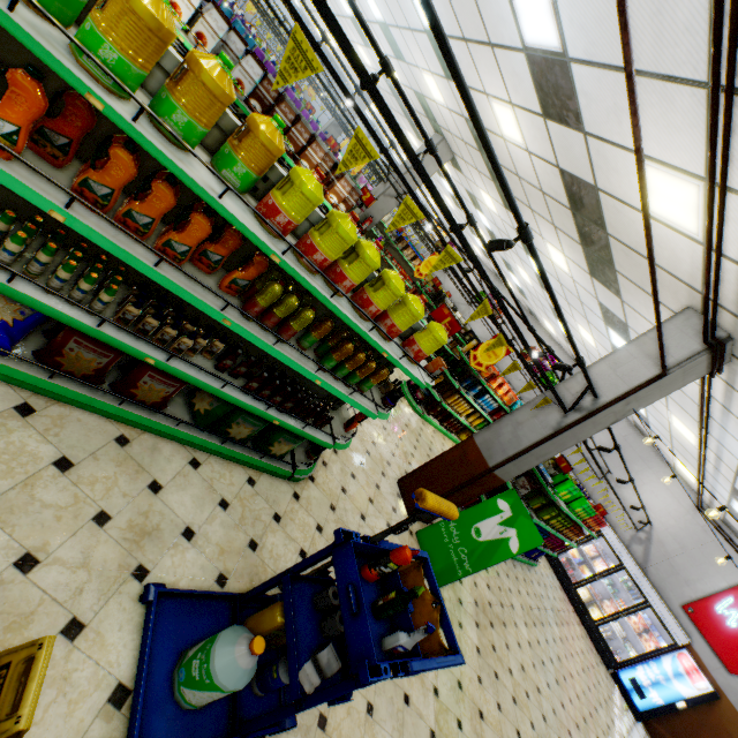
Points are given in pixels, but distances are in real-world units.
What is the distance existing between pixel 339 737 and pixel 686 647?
12793 mm

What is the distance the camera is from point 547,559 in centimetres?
1245

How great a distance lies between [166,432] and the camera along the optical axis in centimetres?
315

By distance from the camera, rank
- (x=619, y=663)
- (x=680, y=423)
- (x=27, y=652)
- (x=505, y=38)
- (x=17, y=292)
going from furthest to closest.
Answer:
(x=619, y=663)
(x=680, y=423)
(x=505, y=38)
(x=17, y=292)
(x=27, y=652)

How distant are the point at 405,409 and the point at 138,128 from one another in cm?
824

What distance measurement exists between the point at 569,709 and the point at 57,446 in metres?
9.09

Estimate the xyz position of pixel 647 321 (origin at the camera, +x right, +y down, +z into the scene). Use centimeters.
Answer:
(493, -85, 654)

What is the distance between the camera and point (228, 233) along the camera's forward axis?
2461mm

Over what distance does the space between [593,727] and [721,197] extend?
30.8 feet

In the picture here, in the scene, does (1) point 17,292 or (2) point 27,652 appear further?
(1) point 17,292

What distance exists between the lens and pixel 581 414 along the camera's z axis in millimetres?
5180

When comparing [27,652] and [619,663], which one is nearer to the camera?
[27,652]

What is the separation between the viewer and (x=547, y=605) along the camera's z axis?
938 cm

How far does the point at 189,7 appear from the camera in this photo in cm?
390

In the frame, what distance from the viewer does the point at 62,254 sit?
2477 millimetres

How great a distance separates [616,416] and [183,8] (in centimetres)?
726

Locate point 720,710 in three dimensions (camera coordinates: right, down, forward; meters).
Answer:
(9.06, 8.82, 9.52)

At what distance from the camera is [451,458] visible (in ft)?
19.8

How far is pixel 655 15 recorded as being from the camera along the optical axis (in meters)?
2.81

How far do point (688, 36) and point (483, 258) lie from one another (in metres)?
18.8

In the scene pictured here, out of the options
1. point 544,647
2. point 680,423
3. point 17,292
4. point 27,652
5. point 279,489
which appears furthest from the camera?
point 680,423

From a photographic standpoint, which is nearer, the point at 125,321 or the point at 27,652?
the point at 27,652

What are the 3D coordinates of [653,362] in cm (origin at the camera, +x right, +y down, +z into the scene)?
(381, -9, 495)
